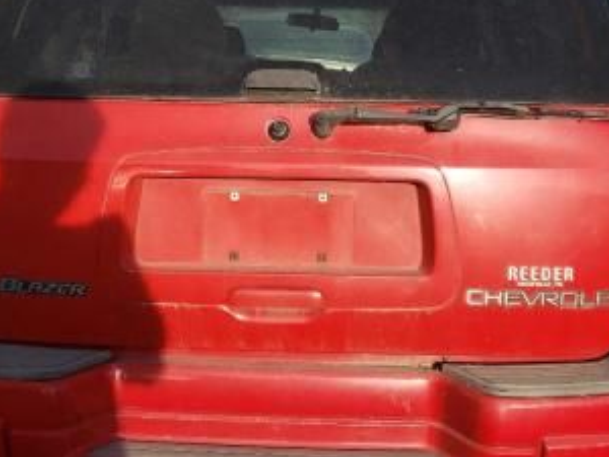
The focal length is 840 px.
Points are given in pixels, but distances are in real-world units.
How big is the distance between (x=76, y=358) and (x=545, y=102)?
4.07ft

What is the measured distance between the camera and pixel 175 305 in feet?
6.43

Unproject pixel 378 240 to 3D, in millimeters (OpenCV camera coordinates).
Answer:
(170, 27, 1936)

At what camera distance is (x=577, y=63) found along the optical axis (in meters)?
2.01

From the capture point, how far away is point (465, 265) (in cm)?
192

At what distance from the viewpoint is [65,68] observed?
2012 millimetres

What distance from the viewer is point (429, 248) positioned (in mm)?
1927

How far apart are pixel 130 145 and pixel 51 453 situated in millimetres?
731

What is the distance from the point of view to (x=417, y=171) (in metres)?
1.89

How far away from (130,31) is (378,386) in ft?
3.41

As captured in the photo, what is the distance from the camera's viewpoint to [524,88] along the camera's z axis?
1957mm

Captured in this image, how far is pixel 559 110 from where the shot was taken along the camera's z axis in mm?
1935

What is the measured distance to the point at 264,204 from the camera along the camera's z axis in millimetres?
1936

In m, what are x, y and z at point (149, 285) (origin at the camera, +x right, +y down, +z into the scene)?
(-0.36, 0.13, 1.95)

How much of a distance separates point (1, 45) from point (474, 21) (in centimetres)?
115

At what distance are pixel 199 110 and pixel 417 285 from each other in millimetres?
637

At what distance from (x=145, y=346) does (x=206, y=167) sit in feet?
1.48

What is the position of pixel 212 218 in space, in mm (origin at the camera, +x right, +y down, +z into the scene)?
(-213, -24, 1945)
